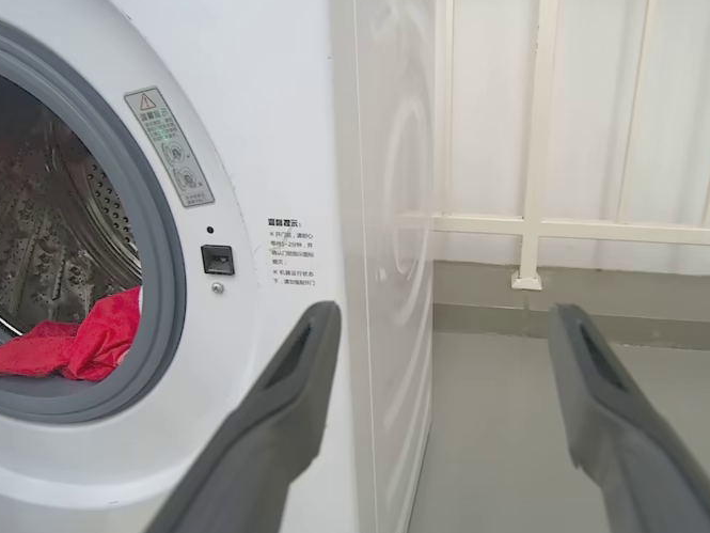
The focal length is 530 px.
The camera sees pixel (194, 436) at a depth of 18 in.
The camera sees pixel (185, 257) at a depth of 16 in.
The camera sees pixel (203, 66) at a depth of 13 in.
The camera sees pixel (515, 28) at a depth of 47 in.
